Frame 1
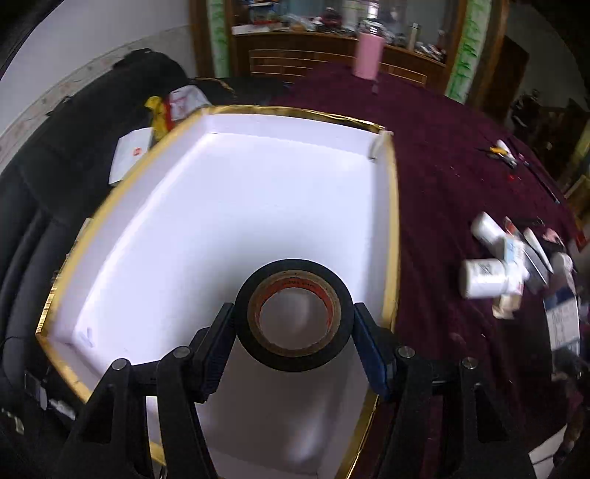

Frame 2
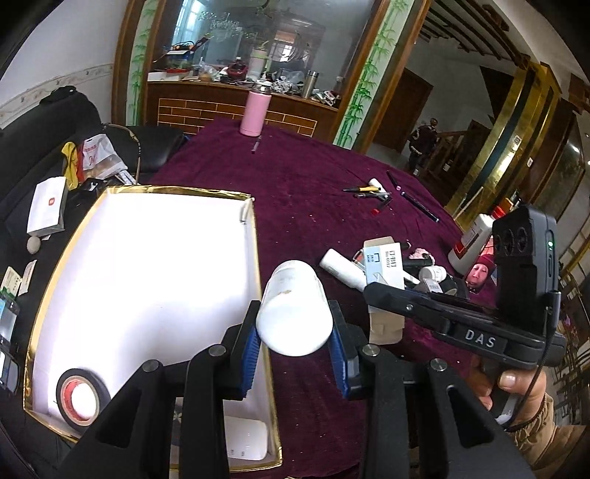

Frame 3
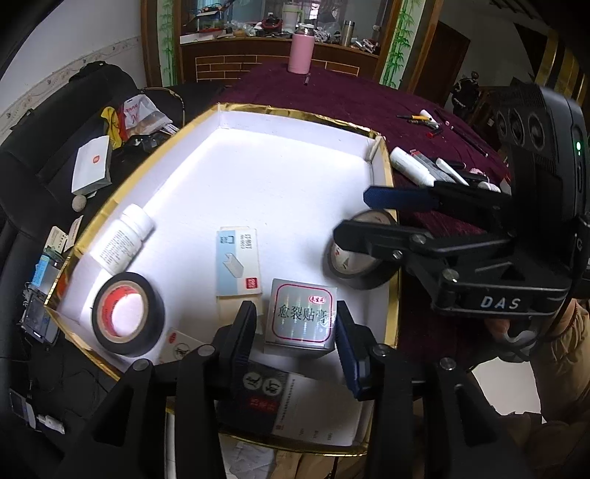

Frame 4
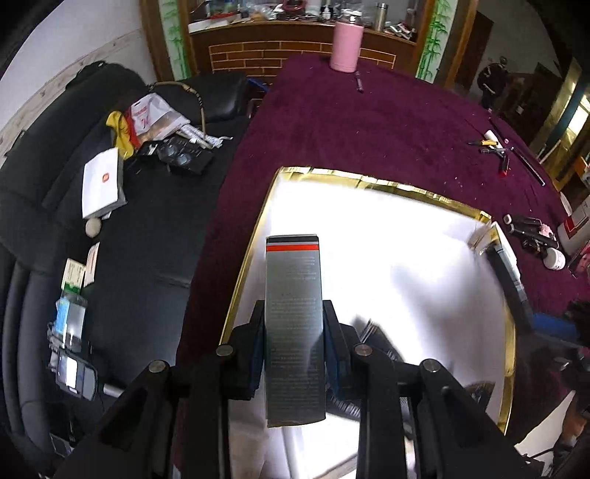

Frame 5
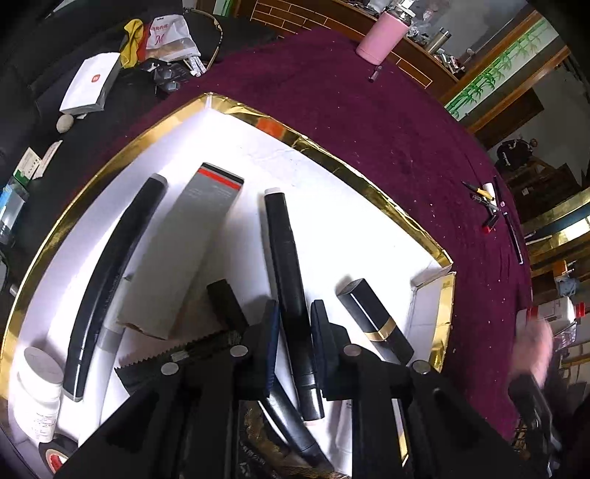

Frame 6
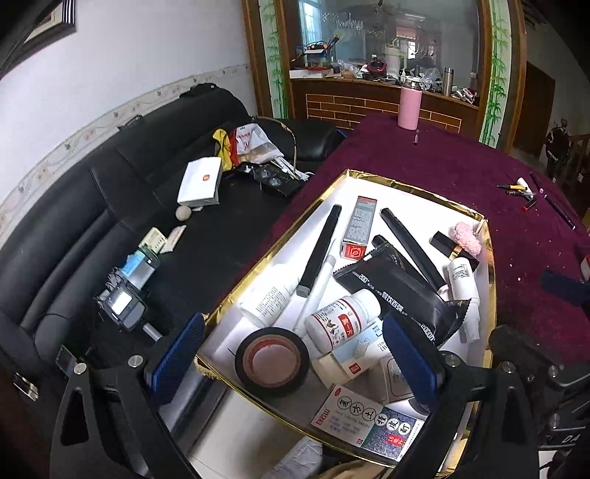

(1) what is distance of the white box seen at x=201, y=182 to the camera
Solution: I'd say 885 millimetres.
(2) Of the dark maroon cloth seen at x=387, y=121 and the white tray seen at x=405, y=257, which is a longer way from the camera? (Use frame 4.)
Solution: The dark maroon cloth lies farther out.
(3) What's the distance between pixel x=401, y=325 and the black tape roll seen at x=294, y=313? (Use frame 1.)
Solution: ~80 millimetres
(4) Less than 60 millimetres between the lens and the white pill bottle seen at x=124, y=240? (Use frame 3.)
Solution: nope
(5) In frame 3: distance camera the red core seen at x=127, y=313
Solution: Estimated at 125 millimetres.
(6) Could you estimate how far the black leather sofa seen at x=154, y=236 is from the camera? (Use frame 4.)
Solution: 578 millimetres or so.
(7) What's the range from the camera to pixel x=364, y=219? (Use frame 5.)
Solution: Roughly 152 millimetres.
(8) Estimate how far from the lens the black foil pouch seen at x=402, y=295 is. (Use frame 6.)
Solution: About 176 millimetres from the camera.
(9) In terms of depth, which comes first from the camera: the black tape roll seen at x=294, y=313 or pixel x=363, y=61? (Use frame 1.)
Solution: The black tape roll seen at x=294, y=313 is nearer the lens.
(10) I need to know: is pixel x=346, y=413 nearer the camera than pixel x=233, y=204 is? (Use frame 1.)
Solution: yep
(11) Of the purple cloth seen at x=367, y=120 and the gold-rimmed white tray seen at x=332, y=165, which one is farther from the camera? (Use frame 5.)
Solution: It's the purple cloth.
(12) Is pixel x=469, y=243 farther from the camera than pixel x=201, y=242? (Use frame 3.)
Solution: nope
